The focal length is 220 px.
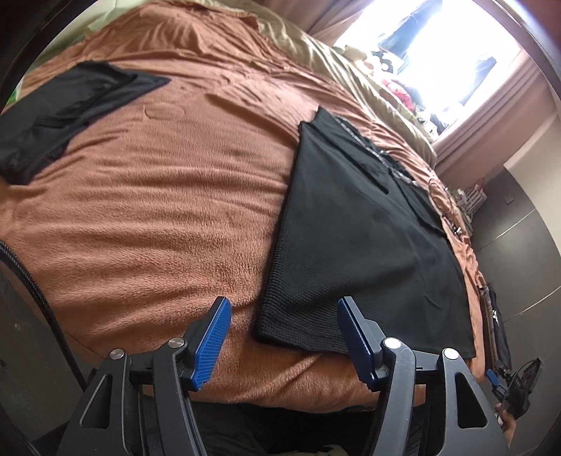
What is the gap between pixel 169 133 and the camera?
19.9 centimetres

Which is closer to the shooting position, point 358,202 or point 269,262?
point 269,262

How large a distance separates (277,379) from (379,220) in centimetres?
27.0

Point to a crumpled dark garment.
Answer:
[67,112]

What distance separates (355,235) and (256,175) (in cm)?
13.5

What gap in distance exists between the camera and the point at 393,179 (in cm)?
51.0

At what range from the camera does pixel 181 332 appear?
11.4 cm

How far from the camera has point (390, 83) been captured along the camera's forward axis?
1262mm

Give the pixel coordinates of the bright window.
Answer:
[445,46]

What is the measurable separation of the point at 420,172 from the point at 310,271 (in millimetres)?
861

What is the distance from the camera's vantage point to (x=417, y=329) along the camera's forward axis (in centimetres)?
21.8

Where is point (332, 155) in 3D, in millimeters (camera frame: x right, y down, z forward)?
(86, -151, 342)

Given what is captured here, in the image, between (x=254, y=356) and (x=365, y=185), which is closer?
(x=254, y=356)

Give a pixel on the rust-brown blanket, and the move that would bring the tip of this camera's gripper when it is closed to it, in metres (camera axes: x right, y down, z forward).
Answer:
(158, 196), offset (-0.101, -0.073, 0.023)

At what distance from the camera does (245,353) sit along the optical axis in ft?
0.423

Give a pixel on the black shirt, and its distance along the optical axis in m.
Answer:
(358, 246), 0.241 m

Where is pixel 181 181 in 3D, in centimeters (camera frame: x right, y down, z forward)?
(-9.0, -5.6, 17.4)

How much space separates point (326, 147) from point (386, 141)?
0.501 m

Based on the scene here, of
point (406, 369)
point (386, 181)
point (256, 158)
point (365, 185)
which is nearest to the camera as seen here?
point (406, 369)

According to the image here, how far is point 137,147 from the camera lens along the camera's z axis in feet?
0.548

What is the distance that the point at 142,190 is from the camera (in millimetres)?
148
